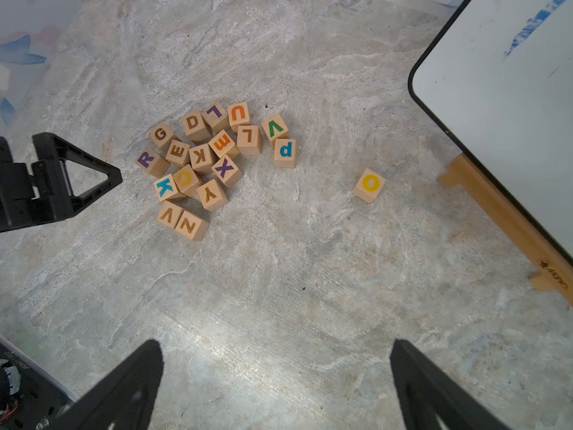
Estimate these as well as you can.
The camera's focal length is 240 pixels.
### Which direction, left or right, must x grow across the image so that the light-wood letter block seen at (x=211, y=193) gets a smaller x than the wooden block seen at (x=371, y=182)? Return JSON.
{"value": "right"}

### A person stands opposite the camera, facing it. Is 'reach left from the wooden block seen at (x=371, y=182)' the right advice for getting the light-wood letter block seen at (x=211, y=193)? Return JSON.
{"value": "no"}

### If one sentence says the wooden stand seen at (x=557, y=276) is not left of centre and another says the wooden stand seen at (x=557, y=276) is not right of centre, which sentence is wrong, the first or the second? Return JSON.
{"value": "the second"}

